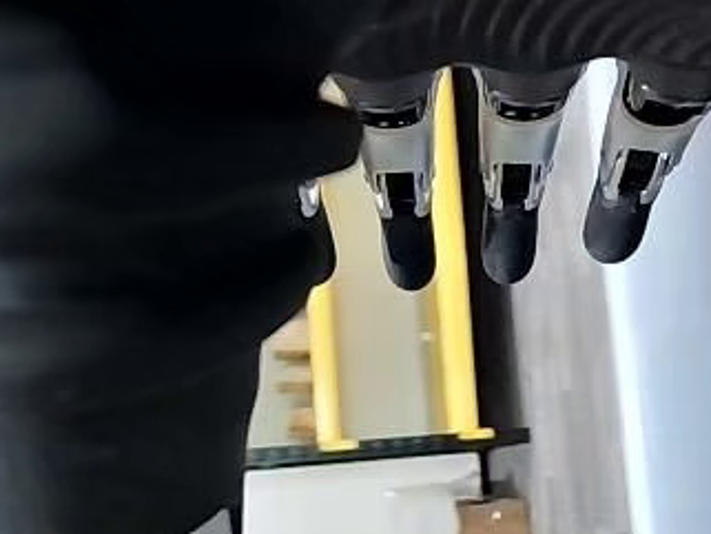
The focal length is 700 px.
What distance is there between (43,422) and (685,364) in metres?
0.329

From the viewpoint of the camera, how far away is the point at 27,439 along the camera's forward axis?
0.063 meters

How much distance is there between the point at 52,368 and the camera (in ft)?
0.195

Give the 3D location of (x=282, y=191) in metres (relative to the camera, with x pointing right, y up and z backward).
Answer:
(-0.006, 0.006, -0.065)

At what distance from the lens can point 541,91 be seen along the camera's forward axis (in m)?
0.125

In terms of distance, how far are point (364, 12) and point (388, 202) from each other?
0.097 metres

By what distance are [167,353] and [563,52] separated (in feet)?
0.183

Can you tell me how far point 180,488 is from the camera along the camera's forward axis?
0.070m

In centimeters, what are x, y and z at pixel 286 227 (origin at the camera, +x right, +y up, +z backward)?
(-0.6, 0.3, -6.8)

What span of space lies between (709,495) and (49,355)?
344 mm

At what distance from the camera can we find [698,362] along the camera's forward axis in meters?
0.327

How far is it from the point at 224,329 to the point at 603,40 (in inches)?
2.11

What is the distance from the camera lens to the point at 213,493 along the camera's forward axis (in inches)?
2.91

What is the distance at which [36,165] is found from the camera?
5.3cm

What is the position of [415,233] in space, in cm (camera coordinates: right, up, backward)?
(1.4, 0.8, -16.7)

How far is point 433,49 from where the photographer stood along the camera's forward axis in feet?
0.272

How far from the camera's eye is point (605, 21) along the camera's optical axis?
0.260 feet
